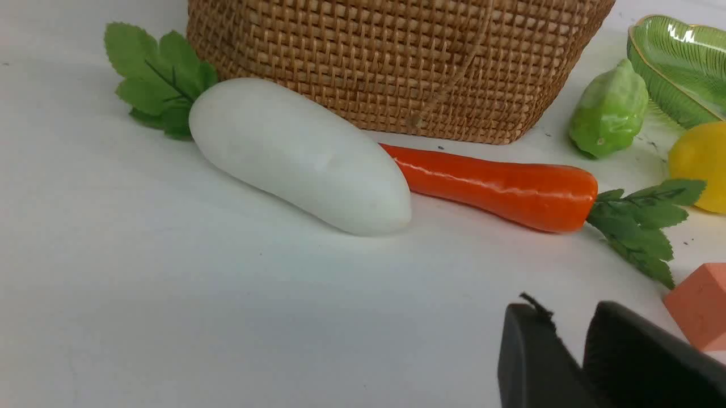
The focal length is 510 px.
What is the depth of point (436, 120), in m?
0.336
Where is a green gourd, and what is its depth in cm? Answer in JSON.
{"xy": [606, 123], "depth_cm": 37.0}
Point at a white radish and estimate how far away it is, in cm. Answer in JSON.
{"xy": [275, 140], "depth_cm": 25.9}
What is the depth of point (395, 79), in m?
0.309
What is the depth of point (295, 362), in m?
0.216
